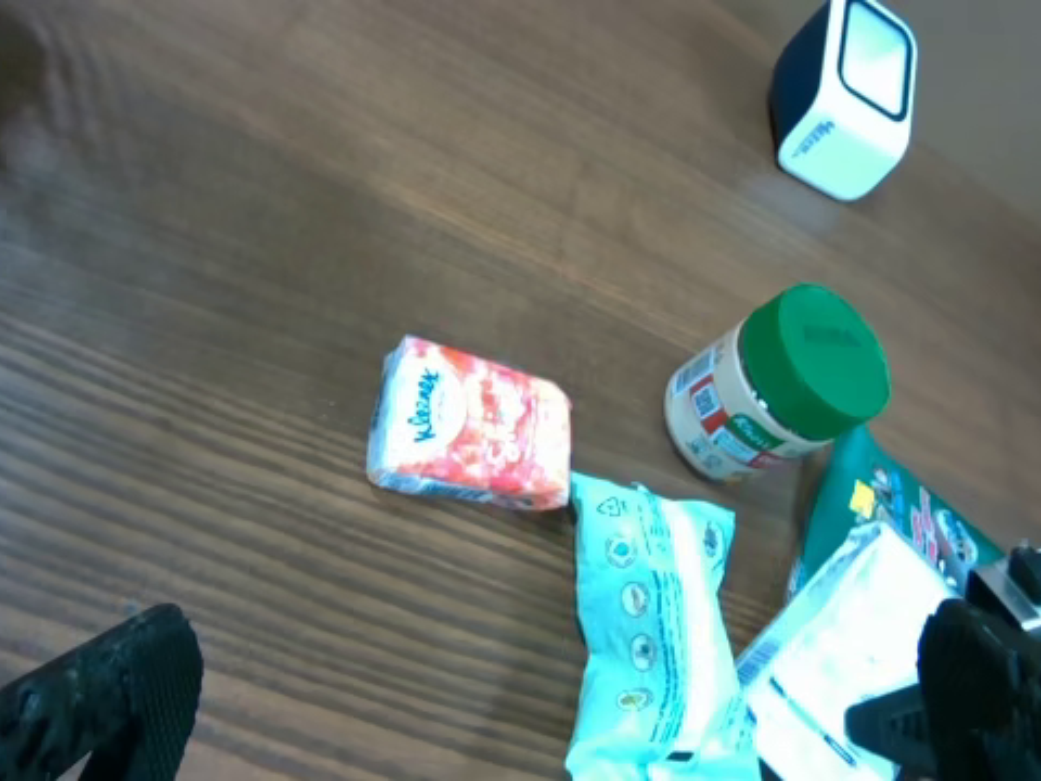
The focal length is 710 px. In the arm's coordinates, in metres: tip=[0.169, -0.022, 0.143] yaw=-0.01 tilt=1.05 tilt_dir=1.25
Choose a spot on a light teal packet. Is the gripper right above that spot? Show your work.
Light teal packet: at (664, 723)
Going straight down, the gripper lands at: (311, 723)
Error right in the image ≈ 0.109 m
Error up in the image ≈ 0.003 m
Image right, in the arm's axes = (cos(yaw), sin(yaw)) = (cos(-0.01), sin(-0.01)) = (1.000, -0.010)
Image up, in the arm's axes = (-sin(yaw), cos(yaw)) = (0.010, 1.000)
Move = error right × image right + error up × image up = 0.109 × (1.000, -0.010) + 0.003 × (0.010, 1.000) = (0.109, 0.002) m
Target = tip + move = (0.169, -0.022) + (0.109, 0.002) = (0.278, -0.020) m
Distance to move = √(0.109² + 0.002²) = 0.109 m
Lined up (within 0.02 m)? 0.109 ≥ 0.02, so no
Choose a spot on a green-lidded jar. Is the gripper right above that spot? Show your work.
Green-lidded jar: at (786, 382)
Going straight down, the gripper lands at: (311, 723)
Error right in the image ≈ 0.149 m
Error up in the image ≈ 0.127 m
Image right, in the arm's axes = (cos(yaw), sin(yaw)) = (cos(-0.01), sin(-0.01)) = (1.000, -0.010)
Image up, in the arm's axes = (-sin(yaw), cos(yaw)) = (0.010, 1.000)
Move = error right × image right + error up × image up = 0.149 × (1.000, -0.010) + 0.127 × (0.010, 1.000) = (0.150, 0.126) m
Target = tip + move = (0.169, -0.022) + (0.150, 0.126) = (0.319, 0.104) m
Distance to move = √(0.150² + 0.126²) = 0.196 m
Lined up (within 0.02 m)? 0.196 ≥ 0.02, so no
